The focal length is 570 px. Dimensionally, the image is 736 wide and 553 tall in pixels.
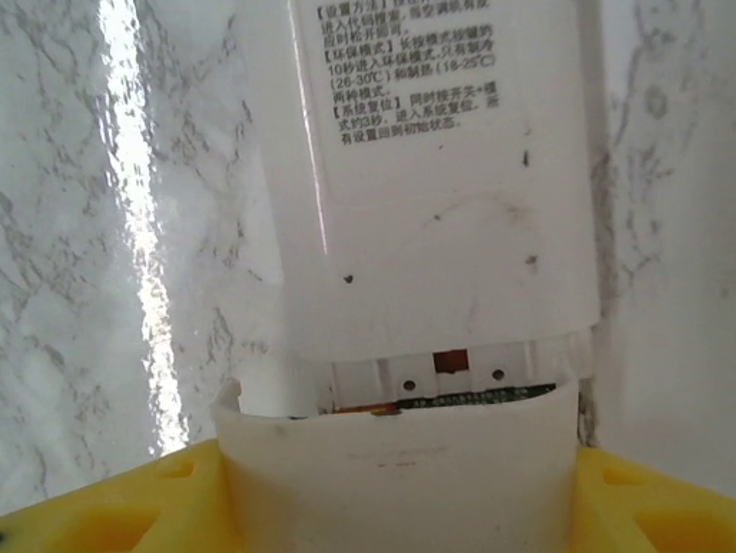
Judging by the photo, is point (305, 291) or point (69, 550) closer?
point (69, 550)

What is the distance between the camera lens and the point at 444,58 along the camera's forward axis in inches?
3.28

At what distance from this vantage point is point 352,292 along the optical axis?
0.307 feet

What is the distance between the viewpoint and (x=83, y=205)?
4.37 inches

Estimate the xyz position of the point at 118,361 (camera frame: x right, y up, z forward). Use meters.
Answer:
(-0.051, -0.017, 0.118)

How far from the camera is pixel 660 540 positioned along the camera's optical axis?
0.070 metres

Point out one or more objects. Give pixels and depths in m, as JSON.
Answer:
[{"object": "cover", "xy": [397, 484], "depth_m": 0.081}]

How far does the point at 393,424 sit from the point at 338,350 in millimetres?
22

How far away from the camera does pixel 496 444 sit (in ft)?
0.258

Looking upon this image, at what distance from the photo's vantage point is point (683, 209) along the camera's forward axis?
0.103 m

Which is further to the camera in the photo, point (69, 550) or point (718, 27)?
point (718, 27)

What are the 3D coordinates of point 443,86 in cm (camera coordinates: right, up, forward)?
(1.1, 2.9, 8.4)

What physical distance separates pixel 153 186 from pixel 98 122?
1.6cm

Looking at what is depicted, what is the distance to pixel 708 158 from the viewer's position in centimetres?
10.0

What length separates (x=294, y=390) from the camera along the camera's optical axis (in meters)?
0.117

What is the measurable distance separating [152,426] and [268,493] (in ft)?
0.158

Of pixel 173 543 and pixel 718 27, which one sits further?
pixel 718 27

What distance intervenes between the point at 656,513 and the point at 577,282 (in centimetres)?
3.6
